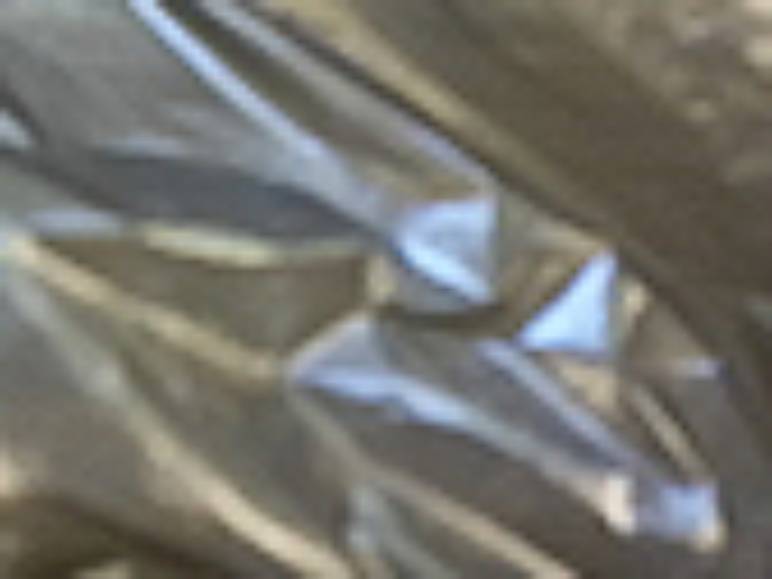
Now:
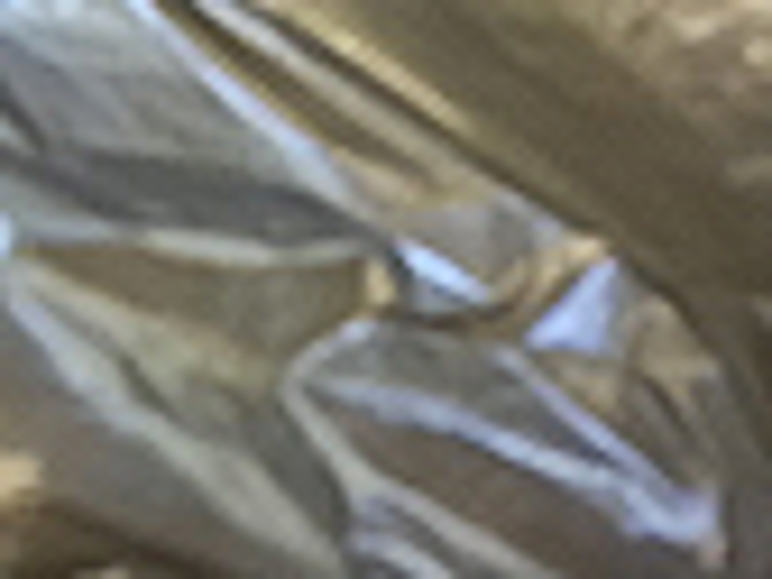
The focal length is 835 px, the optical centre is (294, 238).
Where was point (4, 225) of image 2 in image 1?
[10, 223]
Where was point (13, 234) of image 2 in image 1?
[18, 232]
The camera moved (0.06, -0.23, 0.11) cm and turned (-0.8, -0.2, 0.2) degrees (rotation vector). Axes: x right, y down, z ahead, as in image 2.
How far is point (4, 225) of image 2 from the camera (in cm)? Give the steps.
In image 1: (10, 223)
Lens distortion: small
Without the rotation = (10, 223) rotated by (0.8, 0.2, -0.2) degrees = (13, 212)
Parallax in y = 212 - 225 = -13 px
Pixels from centre = 212 - 238 = -26 px
Depth = (focal length × move down - pixels from centre × move ahead) / parallax = (835 × (-0.23) - (-26) × 0.11) / (-13) = (-192.05 - (-2.86)) / (-13) = -189.19 / (-13) = 14.6 cm
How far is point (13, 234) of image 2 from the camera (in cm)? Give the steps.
In image 1: (18, 232)
Lens distortion: small
Without the rotation = (18, 232) rotated by (0.8, 0.2, -0.2) degrees = (21, 221)
Parallax in y = 221 - 234 = -13 px
Pixels from centre = 221 - 238 = -17 px
Depth = (focal length × move down - pixels from centre × move ahead) / parallax = (835 × (-0.23) - (-17) × 0.11) / (-13) = (-192.05 - (-1.87)) / (-13) = -190.18 / (-13) = 14.6 cm
